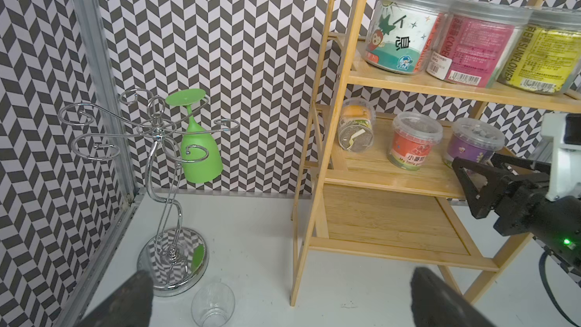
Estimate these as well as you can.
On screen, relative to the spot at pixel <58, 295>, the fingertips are higher.
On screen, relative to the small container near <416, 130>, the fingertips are lower.
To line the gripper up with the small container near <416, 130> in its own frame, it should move 218 millimeters right and 93 millimeters down.
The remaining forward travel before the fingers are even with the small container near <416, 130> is 281 millimeters.
